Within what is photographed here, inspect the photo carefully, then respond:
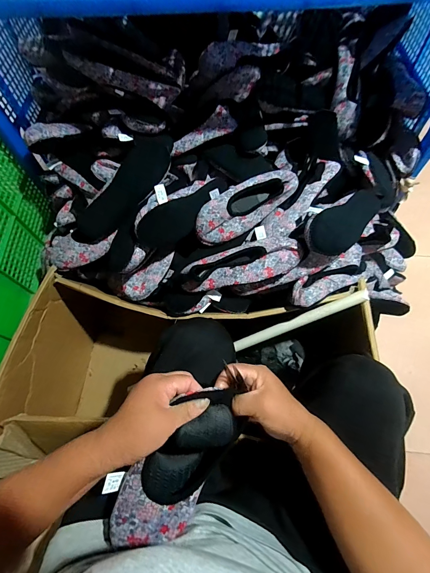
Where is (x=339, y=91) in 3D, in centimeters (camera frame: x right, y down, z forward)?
(32.7, -51.2, 77.7)

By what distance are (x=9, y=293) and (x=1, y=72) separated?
1.683 ft

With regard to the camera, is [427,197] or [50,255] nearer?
[50,255]

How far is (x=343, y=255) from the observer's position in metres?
0.661

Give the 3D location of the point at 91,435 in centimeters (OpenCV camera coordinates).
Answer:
(-12.8, 15.4, 30.6)

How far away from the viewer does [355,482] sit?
33.0 cm

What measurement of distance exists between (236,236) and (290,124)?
0.381 metres

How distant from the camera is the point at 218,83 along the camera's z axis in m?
0.742

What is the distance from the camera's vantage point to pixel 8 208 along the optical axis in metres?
0.744

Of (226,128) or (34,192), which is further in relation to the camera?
(34,192)

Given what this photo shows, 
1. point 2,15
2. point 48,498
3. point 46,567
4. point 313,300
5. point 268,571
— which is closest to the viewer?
point 48,498

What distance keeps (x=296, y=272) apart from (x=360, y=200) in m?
0.239

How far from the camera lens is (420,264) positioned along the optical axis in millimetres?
1067

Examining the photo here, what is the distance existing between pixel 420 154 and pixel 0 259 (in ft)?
3.484

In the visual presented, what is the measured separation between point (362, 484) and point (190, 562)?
198mm

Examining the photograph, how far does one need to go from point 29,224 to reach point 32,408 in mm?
488

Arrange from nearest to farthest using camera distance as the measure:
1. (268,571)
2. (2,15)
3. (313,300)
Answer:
1. (268,571)
2. (313,300)
3. (2,15)

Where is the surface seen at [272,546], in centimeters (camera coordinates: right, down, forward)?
(6.9, 31.3, 35.7)

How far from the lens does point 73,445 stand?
0.998 ft

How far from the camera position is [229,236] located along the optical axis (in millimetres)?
654

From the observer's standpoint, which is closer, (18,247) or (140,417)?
(140,417)

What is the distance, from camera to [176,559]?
0.278 meters

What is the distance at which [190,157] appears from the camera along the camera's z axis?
760 mm
